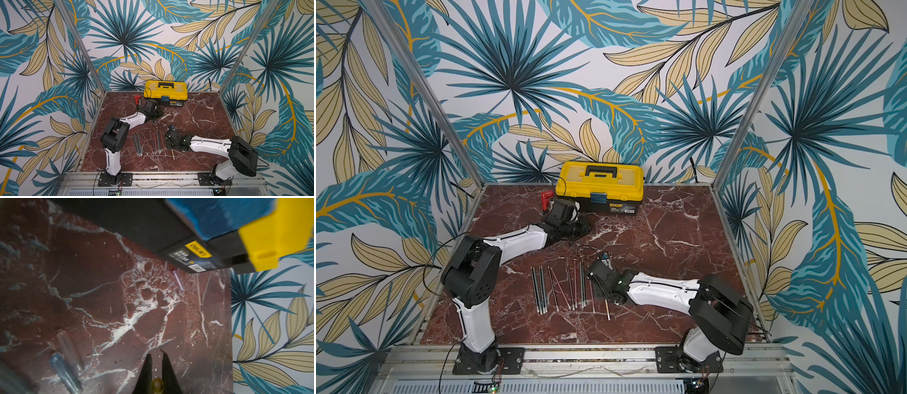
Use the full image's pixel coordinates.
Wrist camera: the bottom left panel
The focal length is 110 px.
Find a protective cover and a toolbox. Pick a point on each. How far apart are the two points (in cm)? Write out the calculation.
Protective cover: at (67, 350), depth ≈ 11.8 cm
Toolbox: at (265, 231), depth ≈ 9.9 cm
Gap in the image plane ≈ 22.2 cm
Depth gap = 11.8 - 9.9 = 1.9 cm
Total distance = √(gap in the image plane² + depth gap²) = √(22.2² + 1.9²) = 22.3 cm
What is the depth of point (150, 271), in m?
0.201
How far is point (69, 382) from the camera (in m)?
0.118
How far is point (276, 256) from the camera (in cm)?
14.0
